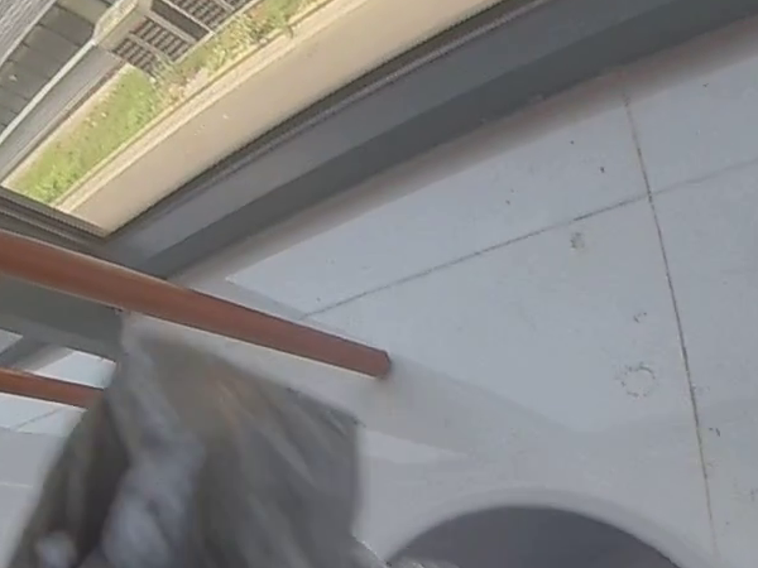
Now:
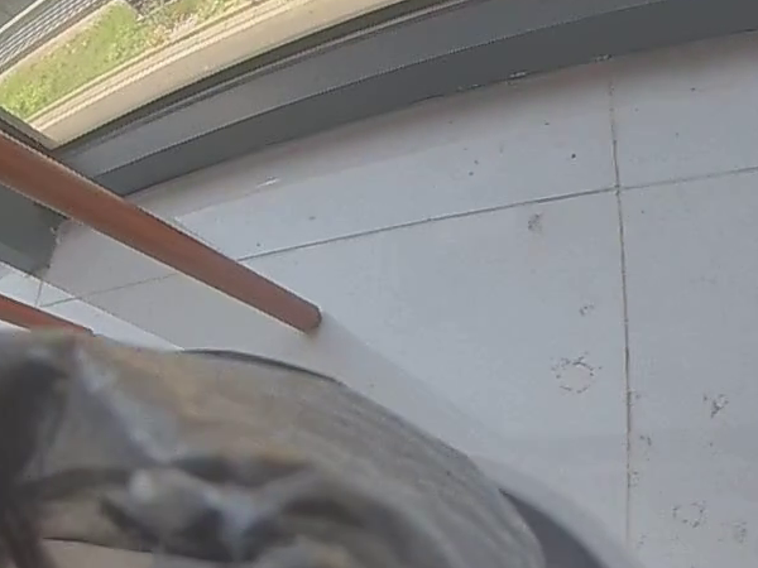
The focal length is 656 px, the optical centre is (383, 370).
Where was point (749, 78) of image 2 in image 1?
[756, 64]
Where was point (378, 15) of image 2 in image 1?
[391, 63]
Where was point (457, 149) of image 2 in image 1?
[491, 180]
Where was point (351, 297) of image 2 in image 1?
[415, 337]
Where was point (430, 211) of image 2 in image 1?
[475, 244]
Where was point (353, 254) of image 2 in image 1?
[409, 296]
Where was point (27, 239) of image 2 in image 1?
[95, 326]
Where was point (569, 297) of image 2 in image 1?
[621, 306]
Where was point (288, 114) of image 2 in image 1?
[324, 171]
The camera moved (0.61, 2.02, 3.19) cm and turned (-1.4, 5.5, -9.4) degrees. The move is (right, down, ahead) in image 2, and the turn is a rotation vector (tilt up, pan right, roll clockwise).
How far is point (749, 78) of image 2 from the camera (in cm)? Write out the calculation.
Same point in image 1: (756, 64)
Lens distortion: too large to triangulate
Estimated depth ≈ 46.7 cm
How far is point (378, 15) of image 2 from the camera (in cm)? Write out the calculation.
Same point in image 1: (391, 63)
Lens distortion: too large to triangulate
Estimated depth ≈ 62.5 cm
